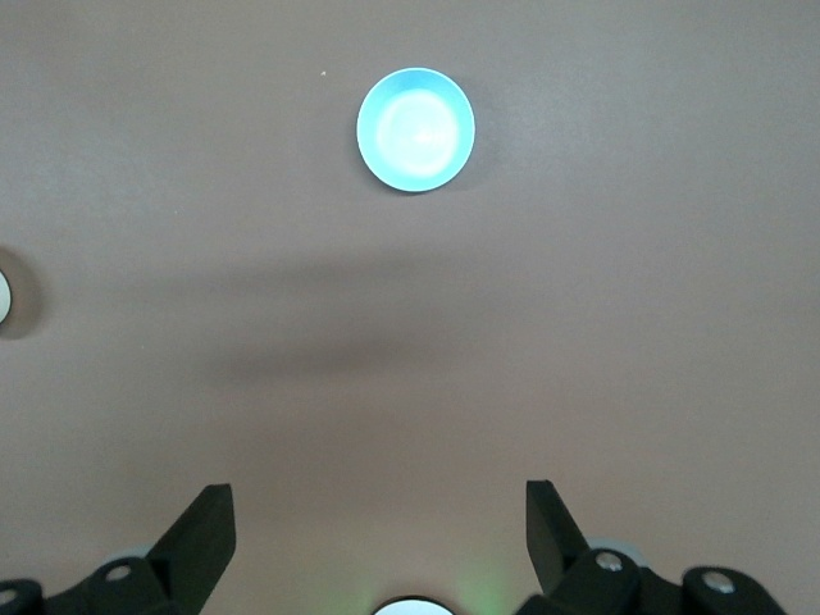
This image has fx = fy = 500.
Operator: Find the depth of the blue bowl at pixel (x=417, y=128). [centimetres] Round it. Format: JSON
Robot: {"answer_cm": 54}
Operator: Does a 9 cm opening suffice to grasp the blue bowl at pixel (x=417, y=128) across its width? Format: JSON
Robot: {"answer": false}
